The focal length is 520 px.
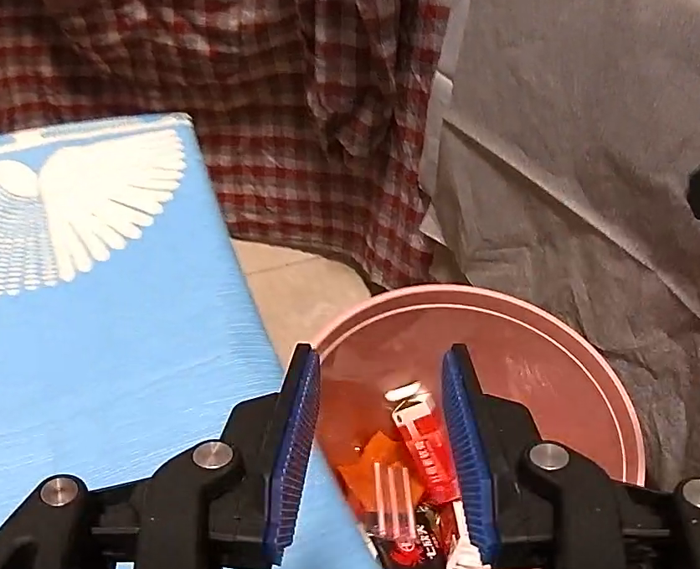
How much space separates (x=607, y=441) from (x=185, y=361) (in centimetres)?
29.9

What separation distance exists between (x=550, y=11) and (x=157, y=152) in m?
0.343

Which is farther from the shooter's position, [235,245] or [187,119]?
[235,245]

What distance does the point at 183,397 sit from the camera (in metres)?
0.259

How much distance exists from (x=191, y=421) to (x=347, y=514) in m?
0.091

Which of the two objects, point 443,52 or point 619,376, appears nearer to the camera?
point 619,376

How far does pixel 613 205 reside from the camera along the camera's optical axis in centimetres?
33.9

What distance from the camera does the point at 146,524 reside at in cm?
6.6

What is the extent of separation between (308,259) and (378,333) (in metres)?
0.426

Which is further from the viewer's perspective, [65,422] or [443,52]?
[443,52]

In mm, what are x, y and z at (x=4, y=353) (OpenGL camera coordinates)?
(-213, -48, -265)

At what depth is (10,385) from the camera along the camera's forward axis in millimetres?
251

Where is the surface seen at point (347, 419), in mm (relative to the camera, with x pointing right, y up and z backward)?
(-3, -118, -441)

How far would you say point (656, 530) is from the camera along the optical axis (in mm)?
66

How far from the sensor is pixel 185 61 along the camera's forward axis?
0.604 meters

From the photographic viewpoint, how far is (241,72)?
61.2 cm

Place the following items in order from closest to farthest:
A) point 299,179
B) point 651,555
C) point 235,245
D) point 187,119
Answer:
point 651,555 → point 187,119 → point 299,179 → point 235,245

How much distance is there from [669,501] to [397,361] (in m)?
0.364

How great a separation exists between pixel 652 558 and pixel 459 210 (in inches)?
17.90

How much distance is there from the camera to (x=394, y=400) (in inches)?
18.42

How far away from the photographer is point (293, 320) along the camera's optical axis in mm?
732

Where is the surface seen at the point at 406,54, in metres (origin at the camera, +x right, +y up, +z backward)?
(0.058, 0.242, -0.505)

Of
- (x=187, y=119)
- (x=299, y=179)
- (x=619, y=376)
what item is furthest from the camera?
(x=299, y=179)
